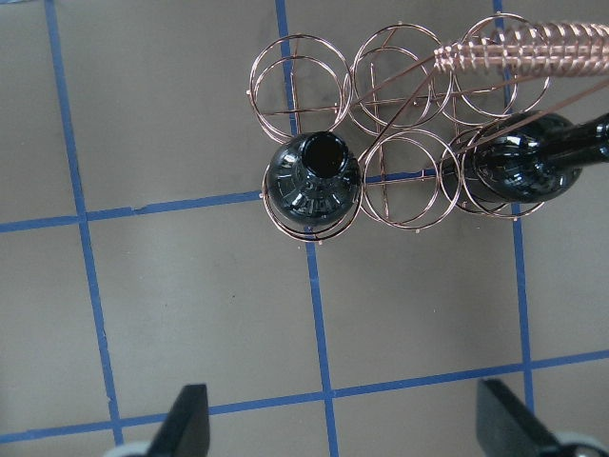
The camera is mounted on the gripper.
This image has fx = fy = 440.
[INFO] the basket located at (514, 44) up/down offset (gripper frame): up 13 cm
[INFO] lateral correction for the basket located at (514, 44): right
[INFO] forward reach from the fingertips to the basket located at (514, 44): 3 cm
